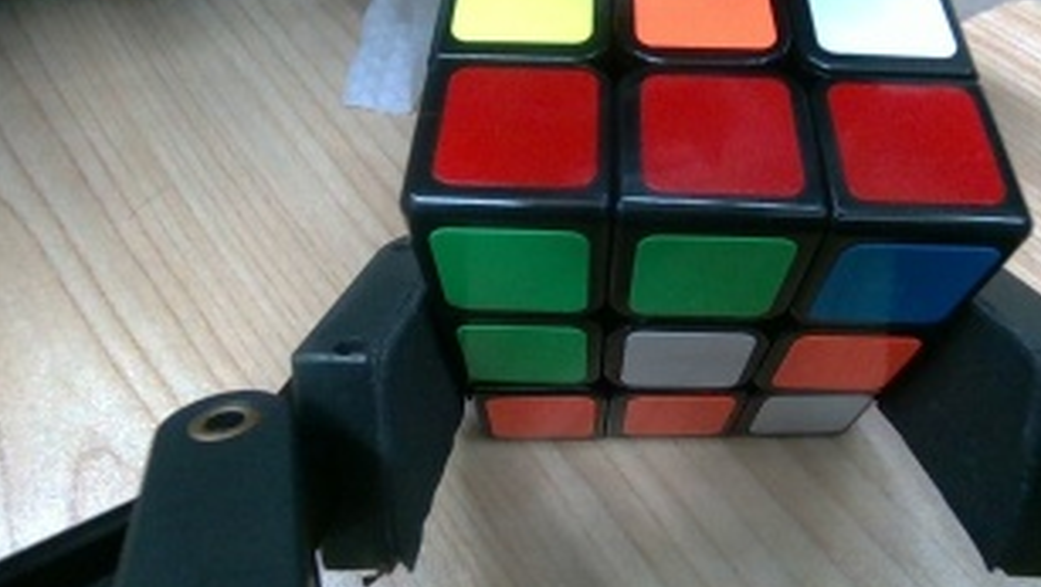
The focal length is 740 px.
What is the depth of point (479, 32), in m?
0.065
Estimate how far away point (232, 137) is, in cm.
14.0
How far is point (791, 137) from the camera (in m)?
0.061
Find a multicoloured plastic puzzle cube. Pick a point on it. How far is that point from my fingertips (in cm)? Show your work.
Where the fingertips would meet: at (657, 293), depth ~ 11.2 cm
Multicoloured plastic puzzle cube: at (717, 215), depth ~ 5.7 cm
Forward = object depth - fingertip depth = 5.7 - 11.2 = -5.5 cm
Right of the fingertips ~ 0.0 cm
Down from the fingertips ~ -0.9 cm
Straight-line distance = sqrt(forward**2 + right**2 + down**2) = sqrt((-5.5)**2 + 0.0**2 + (-0.9)**2) = 5.6 cm
